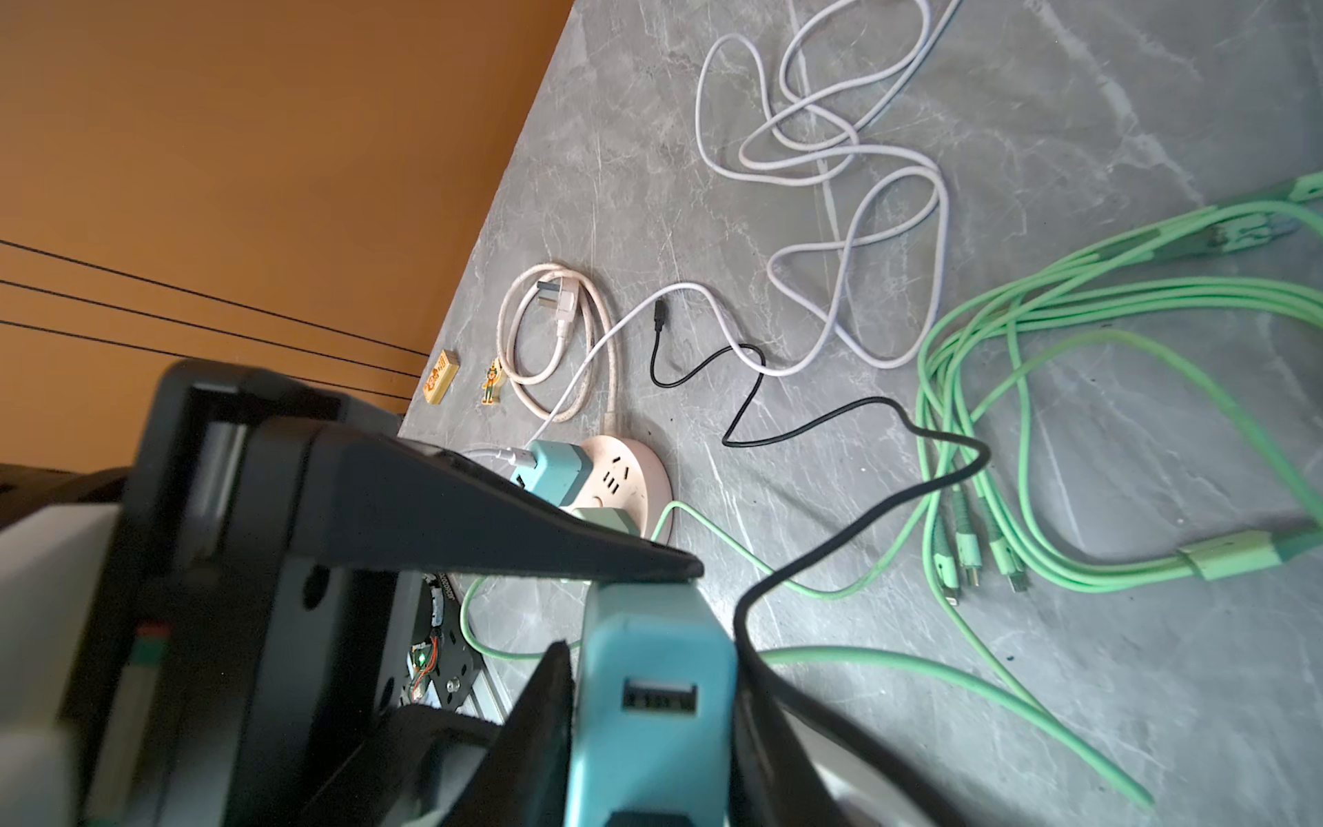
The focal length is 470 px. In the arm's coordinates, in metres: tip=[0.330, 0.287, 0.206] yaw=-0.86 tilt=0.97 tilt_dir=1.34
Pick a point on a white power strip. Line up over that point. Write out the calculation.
White power strip: at (627, 484)
Spot straight below the gripper: (883, 583)
Error right in the picture ≈ -0.150 m
Error up in the picture ≈ 0.055 m
Picture right, in the arm's axes = (cos(yaw), sin(yaw)) = (cos(-0.86), sin(-0.86)) = (0.652, -0.758)
Picture up, in the arm's axes = (-sin(yaw), cos(yaw)) = (0.758, 0.652)
Move = error right × picture right + error up × picture up = -0.150 × (0.652, -0.758) + 0.055 × (0.758, 0.652) = (-0.056, 0.150) m
Goal = tip + move = (0.330, 0.287) + (-0.056, 0.150) = (0.274, 0.437) m
Distance to move = √((-0.056)² + 0.150²) = 0.160 m
Lined up already (within 0.02 m)? 0.160 ≥ 0.02, so no
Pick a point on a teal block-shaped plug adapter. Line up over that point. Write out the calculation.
Teal block-shaped plug adapter: at (553, 480)
Spot straight below the gripper: (883, 583)
Error right in the picture ≈ -0.190 m
Error up in the picture ≈ 0.058 m
Picture right, in the arm's axes = (cos(yaw), sin(yaw)) = (cos(-0.86), sin(-0.86)) = (0.652, -0.758)
Picture up, in the arm's axes = (-sin(yaw), cos(yaw)) = (0.758, 0.652)
Move = error right × picture right + error up × picture up = -0.190 × (0.652, -0.758) + 0.058 × (0.758, 0.652) = (-0.080, 0.182) m
Goal = tip + move = (0.330, 0.287) + (-0.080, 0.182) = (0.250, 0.469) m
Distance to move = √((-0.080)² + 0.182²) = 0.199 m
Lined up already (within 0.02 m)? 0.199 ≥ 0.02, so no
